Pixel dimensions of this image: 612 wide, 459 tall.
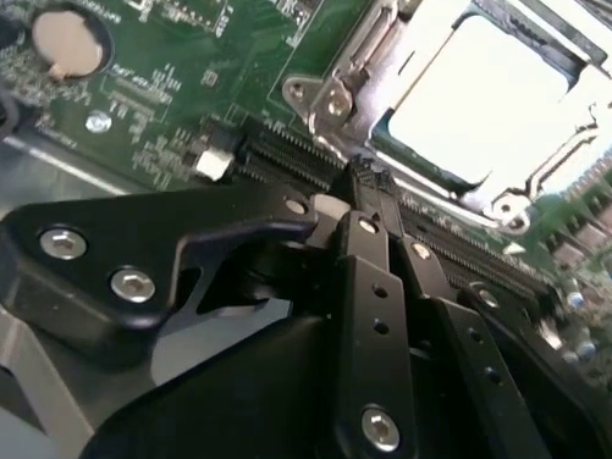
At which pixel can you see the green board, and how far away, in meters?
[186,3], 0.141 meters

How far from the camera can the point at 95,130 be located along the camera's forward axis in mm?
169

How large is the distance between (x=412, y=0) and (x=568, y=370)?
3.95 inches

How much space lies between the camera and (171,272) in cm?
7.7

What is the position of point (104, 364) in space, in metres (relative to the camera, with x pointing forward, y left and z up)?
(0.070, 0.028, -0.019)

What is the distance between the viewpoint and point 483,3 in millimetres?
128

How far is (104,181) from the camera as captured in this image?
0.176m

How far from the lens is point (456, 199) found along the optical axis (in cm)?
16.8

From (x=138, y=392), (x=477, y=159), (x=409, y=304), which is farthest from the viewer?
(x=477, y=159)

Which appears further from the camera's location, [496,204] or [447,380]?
[496,204]

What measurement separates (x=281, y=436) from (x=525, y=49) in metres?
0.121

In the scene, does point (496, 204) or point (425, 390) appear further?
point (496, 204)

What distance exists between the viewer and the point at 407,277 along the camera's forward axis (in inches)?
4.41

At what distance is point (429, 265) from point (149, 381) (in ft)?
0.242

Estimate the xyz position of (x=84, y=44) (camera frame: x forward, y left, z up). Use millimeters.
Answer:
(146, 66, 55)

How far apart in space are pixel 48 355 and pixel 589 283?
194 mm

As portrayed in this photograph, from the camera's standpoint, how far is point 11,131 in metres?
0.154

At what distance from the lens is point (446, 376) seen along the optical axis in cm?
8.5

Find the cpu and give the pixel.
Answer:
[490, 94]

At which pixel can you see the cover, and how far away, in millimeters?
(607, 86), 138 millimeters
